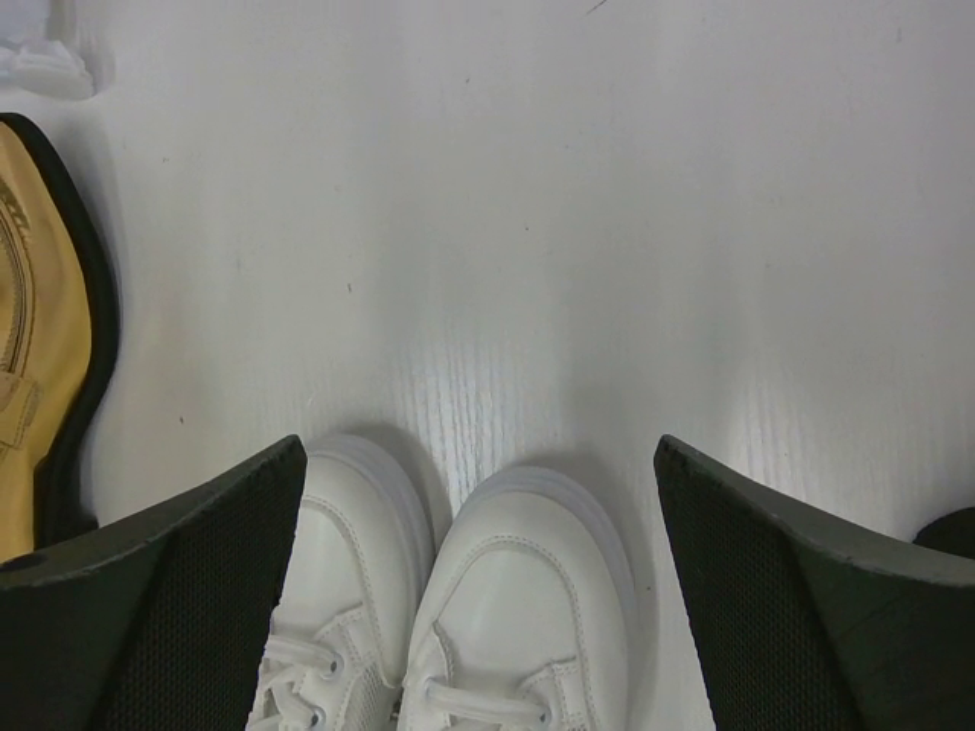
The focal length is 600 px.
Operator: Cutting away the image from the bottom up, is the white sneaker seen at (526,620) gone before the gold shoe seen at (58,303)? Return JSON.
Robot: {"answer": "yes"}
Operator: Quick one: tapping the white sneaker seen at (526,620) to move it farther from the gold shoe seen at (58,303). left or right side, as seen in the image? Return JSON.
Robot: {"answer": "left"}
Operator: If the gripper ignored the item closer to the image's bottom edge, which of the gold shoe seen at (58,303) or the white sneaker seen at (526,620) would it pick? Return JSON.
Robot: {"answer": "the gold shoe"}
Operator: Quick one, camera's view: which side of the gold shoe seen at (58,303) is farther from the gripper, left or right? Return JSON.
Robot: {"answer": "left"}
